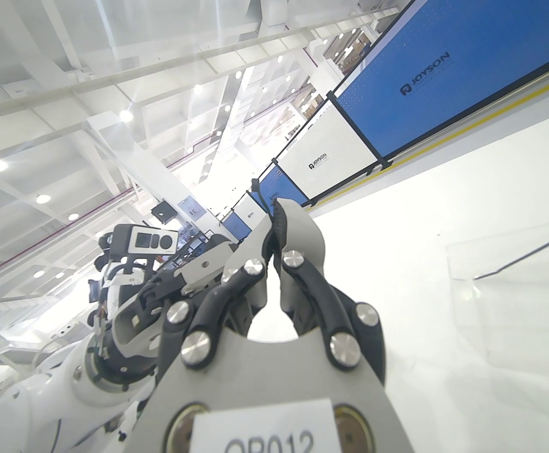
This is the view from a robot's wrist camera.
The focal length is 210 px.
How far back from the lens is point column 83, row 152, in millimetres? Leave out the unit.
4880

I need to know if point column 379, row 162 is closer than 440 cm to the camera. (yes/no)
Yes

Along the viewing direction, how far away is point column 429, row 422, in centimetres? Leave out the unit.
14.7

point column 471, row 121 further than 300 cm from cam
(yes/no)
No

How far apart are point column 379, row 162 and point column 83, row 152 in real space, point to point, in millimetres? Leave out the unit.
6789

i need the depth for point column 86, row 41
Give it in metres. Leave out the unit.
3.956

